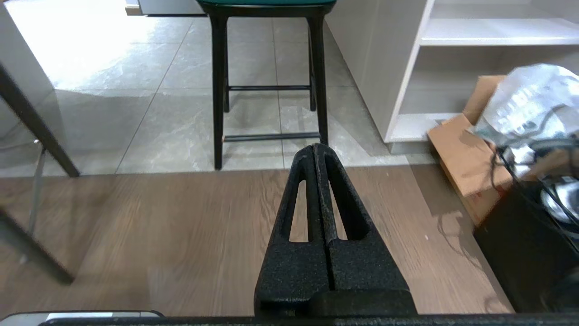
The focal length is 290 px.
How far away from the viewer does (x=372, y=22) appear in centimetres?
112.7

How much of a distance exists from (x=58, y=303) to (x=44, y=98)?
1.108m

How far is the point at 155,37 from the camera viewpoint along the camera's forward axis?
195.2 cm

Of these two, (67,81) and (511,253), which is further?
(67,81)

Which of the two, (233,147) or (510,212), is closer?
(510,212)

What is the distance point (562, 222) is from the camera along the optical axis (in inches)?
24.24

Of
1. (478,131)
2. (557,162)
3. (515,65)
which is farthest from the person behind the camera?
(515,65)

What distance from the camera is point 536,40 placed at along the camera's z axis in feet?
2.726

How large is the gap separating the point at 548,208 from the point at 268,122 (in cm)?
97.9

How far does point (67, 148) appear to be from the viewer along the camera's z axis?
3.719ft

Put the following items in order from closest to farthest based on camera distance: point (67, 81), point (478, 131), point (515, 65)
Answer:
point (478, 131) → point (515, 65) → point (67, 81)

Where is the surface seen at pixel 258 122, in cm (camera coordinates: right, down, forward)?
(-13.9, -17.7, 129.0)

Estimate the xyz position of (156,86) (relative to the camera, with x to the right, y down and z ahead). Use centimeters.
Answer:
(-68.9, -39.5, 149.7)

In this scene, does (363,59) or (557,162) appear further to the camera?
(363,59)

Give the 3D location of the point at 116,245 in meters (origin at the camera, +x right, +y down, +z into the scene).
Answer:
(-0.506, 0.237, 0.843)

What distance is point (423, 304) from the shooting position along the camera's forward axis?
2.434 feet

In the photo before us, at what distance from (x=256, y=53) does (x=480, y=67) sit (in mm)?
1196

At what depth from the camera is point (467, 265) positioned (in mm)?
828

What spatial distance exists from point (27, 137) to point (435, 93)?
1701mm

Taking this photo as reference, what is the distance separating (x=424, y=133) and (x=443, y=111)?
0.645 feet

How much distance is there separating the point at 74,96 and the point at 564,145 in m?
1.855

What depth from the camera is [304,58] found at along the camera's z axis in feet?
5.835

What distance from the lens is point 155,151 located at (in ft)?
3.731
